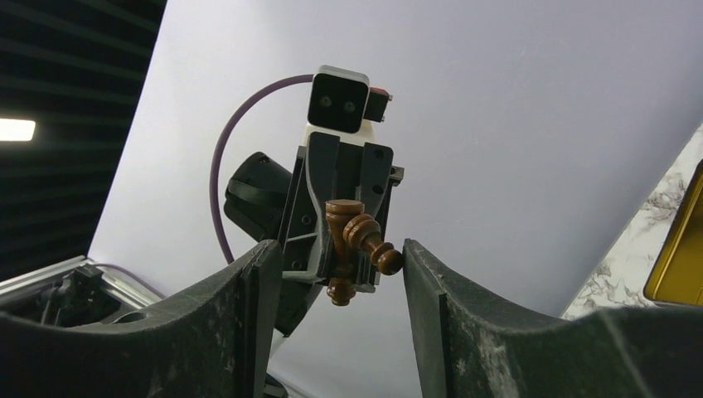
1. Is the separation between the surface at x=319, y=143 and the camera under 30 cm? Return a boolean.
true
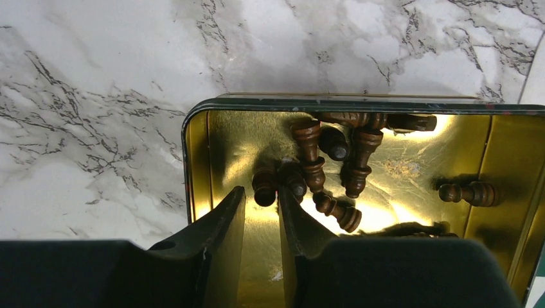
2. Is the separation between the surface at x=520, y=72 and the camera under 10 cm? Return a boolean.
false
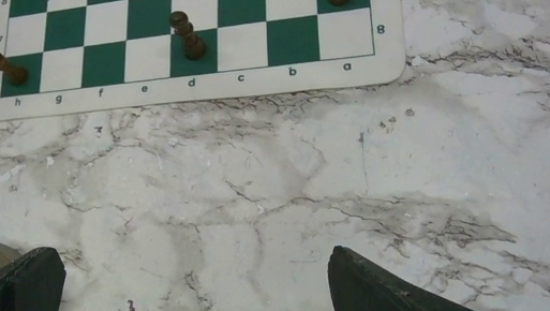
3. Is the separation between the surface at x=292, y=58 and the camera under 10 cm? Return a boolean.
false
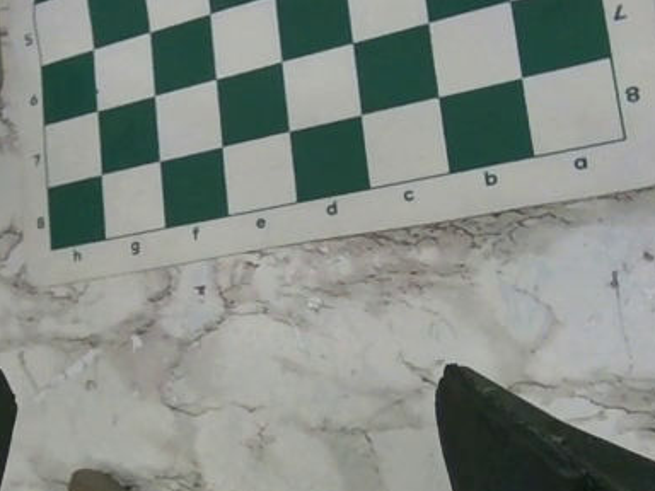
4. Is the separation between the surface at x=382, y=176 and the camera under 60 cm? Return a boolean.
true
